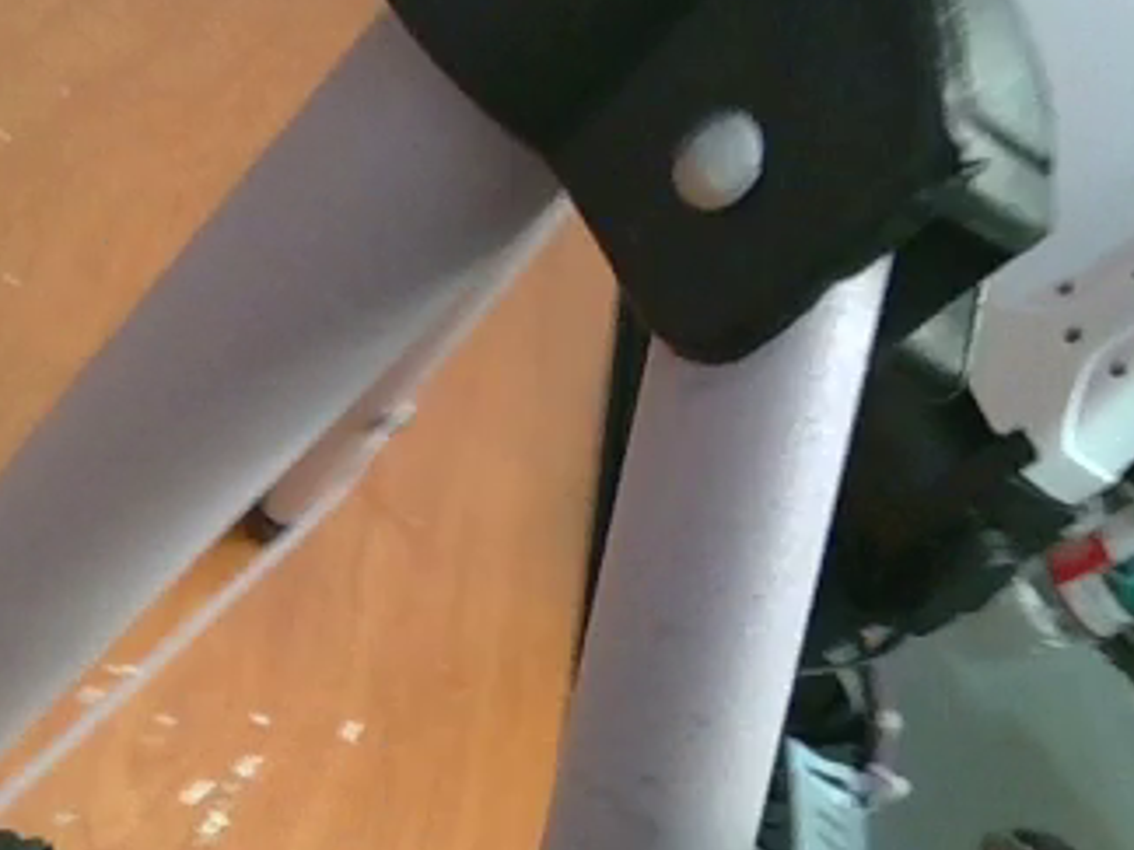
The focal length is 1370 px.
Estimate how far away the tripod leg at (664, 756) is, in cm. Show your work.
Physical size ≈ 1.3 cm
Edge pixels: (568, 734), (769, 781)
Size in pixels = √((769 − 568)² + (781 − 734)²) = 206 px
Distance from the camera = focal length × physical size / size in pixels = 1370 × 1.3 / 206 = 8.6 cm
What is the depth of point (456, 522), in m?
0.481
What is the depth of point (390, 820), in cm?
37.7
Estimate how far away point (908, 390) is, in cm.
48.4
